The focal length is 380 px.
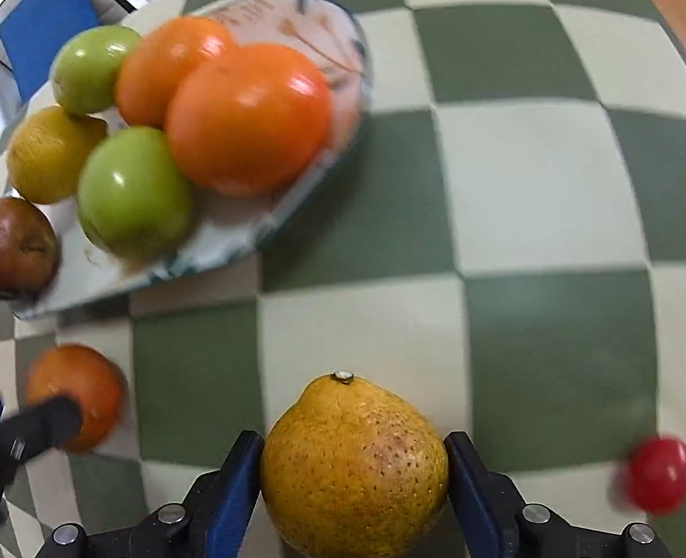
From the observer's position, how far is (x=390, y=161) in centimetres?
14.8

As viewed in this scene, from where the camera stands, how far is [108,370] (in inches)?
6.01

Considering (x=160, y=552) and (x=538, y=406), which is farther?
(x=538, y=406)

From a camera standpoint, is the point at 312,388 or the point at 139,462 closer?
the point at 312,388

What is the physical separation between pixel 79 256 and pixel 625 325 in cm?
26.9

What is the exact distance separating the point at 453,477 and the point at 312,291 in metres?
0.085

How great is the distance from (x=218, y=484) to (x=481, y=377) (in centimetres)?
9.2

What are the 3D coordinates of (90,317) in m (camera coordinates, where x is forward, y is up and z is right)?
(0.183, -0.016, -0.145)

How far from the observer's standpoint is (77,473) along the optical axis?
0.562 ft

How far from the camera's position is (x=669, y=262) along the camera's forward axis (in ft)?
0.356

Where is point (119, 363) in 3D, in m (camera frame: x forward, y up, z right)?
(0.171, -0.040, -0.118)

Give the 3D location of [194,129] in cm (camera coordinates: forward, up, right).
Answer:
(11.1, 5.1, -4.8)

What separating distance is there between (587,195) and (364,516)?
0.135m

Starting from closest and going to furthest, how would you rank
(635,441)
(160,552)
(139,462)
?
(160,552) < (635,441) < (139,462)

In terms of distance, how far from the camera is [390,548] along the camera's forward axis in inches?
2.98

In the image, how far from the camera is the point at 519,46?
5.60 inches

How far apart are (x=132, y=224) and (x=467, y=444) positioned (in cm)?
13.4

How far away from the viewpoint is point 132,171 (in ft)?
0.391

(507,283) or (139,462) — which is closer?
(507,283)

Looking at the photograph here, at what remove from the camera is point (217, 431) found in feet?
0.483

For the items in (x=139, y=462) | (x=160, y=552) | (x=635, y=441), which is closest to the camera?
(x=160, y=552)

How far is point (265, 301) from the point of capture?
15.1 centimetres

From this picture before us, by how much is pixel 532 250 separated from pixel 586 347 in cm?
4.0
